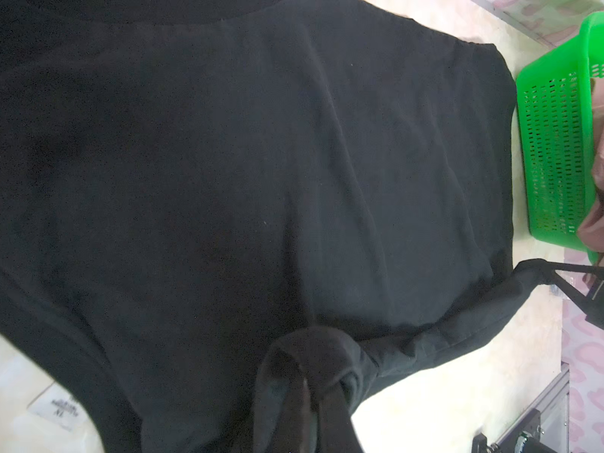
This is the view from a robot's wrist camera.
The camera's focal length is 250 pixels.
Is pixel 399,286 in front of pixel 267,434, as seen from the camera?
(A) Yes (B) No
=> B
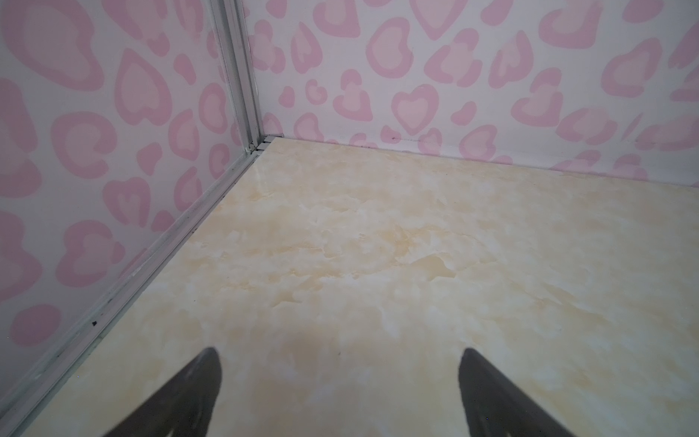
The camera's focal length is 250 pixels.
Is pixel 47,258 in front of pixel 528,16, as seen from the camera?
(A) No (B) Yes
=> B
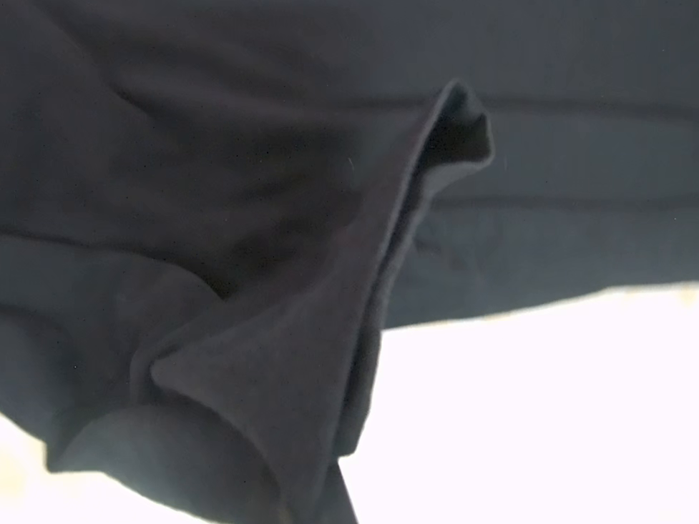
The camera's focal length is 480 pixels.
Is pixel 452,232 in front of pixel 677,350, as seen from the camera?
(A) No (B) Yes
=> B
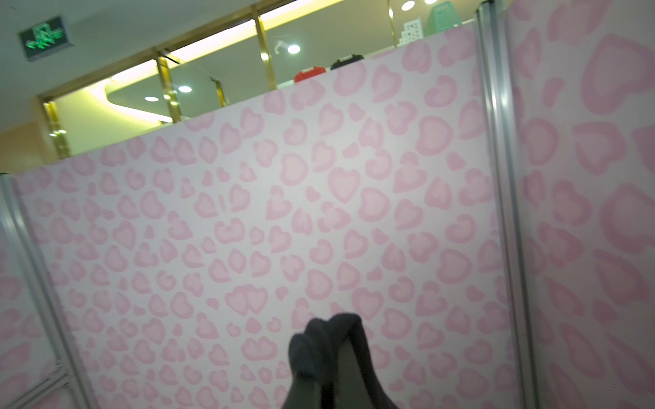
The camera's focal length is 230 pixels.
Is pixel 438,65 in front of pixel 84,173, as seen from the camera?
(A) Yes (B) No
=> A
